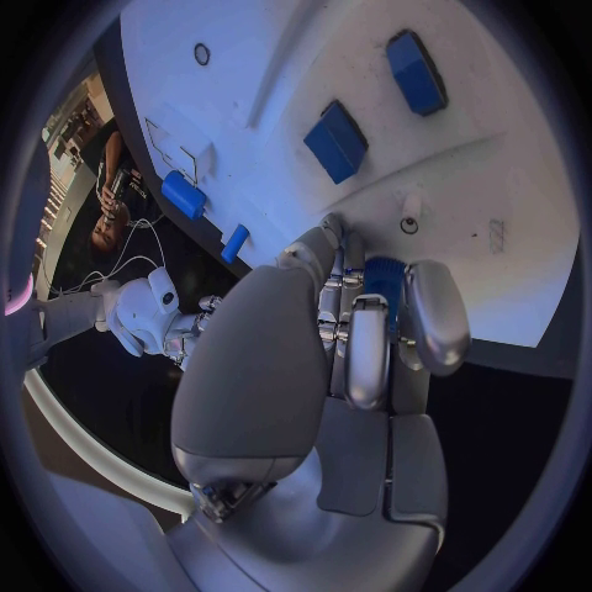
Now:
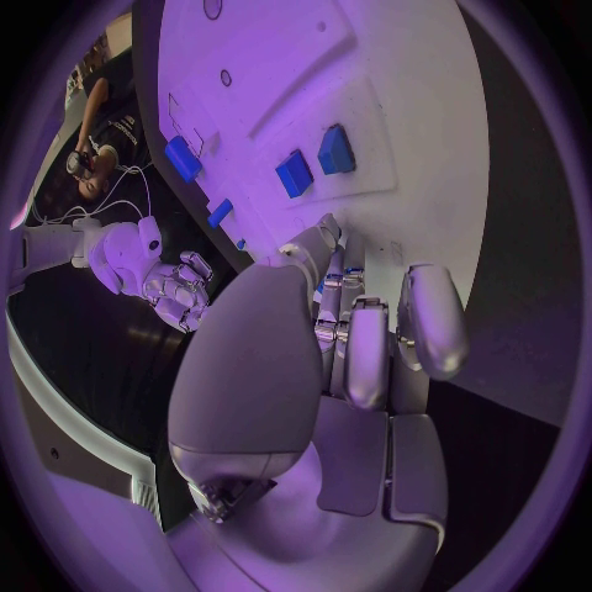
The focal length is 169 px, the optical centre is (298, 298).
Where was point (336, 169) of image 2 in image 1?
[430, 97]
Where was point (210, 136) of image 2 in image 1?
[202, 150]
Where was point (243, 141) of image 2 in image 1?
[244, 135]
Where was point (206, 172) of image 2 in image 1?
[211, 201]
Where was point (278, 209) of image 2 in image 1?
[310, 215]
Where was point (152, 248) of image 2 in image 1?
[166, 302]
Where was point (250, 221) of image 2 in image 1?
[275, 243]
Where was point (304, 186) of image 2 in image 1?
[358, 157]
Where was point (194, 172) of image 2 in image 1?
[197, 205]
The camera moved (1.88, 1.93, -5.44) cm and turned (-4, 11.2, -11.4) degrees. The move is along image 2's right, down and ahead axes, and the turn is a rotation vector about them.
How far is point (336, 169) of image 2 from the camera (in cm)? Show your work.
In image 1: (430, 97)
Lens distortion: too large to triangulate
Depth ≈ 8.4 cm
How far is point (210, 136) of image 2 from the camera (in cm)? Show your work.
In image 1: (202, 150)
Lens distortion: too large to triangulate
Depth ≈ 13.8 cm
